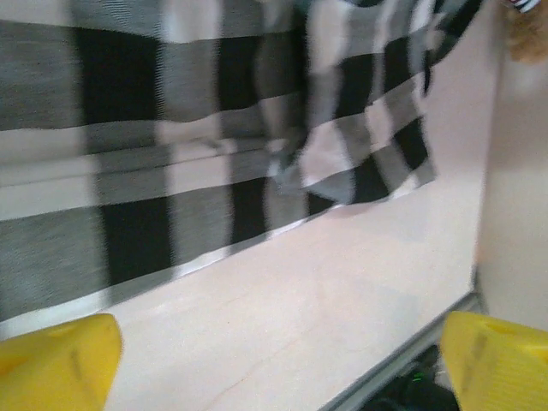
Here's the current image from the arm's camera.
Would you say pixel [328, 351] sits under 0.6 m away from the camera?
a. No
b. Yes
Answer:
b
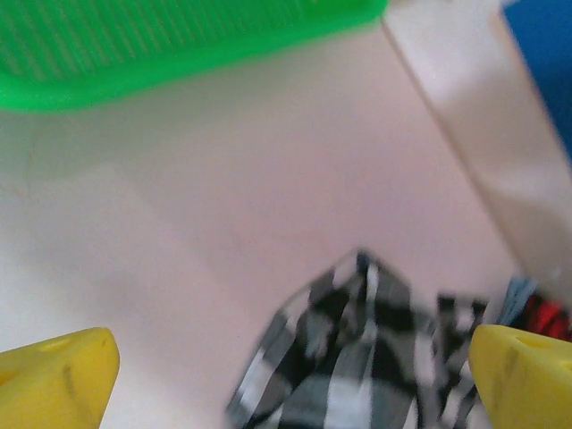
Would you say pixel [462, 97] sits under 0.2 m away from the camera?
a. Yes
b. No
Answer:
b
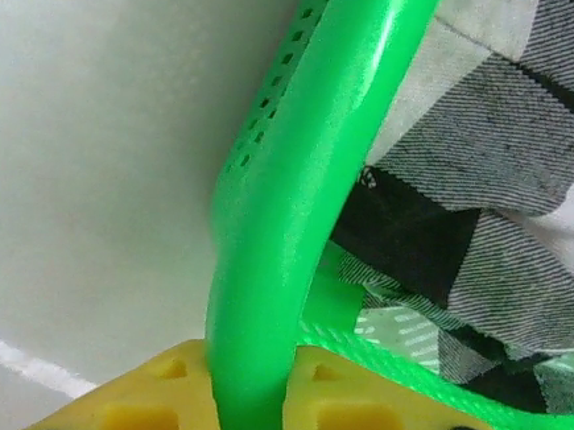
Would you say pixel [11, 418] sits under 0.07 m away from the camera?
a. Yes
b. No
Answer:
b
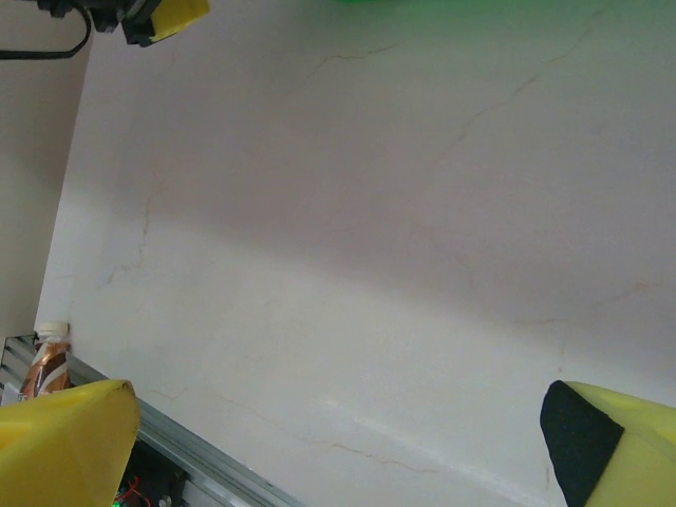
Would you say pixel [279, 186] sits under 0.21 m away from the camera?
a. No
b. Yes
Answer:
a
